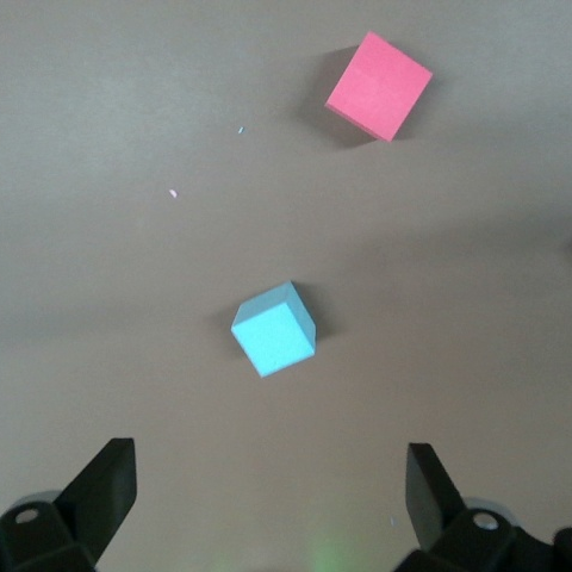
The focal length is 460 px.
<question>State which way the pink foam cube at 383,82 must move sideways for it to be horizontally centred in the photo.</question>
<answer>Left</answer>
<question>To bring the pink foam cube at 383,82 to the blue block at 274,327, is the motion to the right or to the left in the image?</question>
<answer>Left</answer>
<question>Would the gripper fingertips undershoot the blue block at 274,327 given a forward move of 20 in? True or false?</question>
<answer>False</answer>
